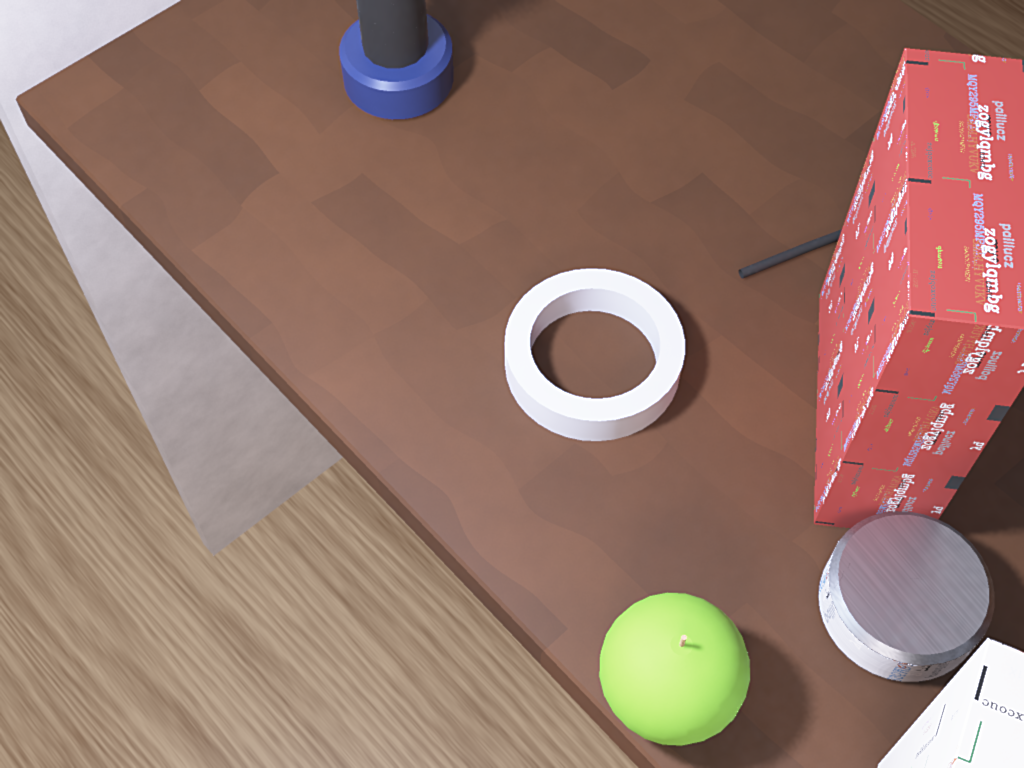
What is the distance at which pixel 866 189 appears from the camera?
71.3cm

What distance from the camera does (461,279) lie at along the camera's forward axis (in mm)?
840

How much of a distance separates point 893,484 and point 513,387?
8.67 inches

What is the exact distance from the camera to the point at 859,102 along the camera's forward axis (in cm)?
91.3

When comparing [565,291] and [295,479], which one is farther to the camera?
[295,479]

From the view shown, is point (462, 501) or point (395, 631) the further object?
point (395, 631)

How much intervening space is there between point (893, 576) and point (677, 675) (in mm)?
138

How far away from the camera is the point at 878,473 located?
2.281 feet

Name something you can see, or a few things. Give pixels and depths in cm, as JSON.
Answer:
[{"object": "box", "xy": [924, 293], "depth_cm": 58.0}, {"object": "can", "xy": [906, 596], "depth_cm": 69.7}]

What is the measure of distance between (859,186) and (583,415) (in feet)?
0.640

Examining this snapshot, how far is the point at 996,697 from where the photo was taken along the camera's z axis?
20.36 inches

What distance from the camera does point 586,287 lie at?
2.649ft

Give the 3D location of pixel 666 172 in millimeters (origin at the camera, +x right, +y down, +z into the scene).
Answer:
(100, -137, 883)

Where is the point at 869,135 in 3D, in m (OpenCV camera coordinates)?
(0.236, -0.164, 0.899)

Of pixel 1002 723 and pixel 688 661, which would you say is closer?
pixel 1002 723

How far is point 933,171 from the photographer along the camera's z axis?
2.014ft

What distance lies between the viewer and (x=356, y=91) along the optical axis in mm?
892

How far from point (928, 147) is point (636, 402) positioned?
0.223m
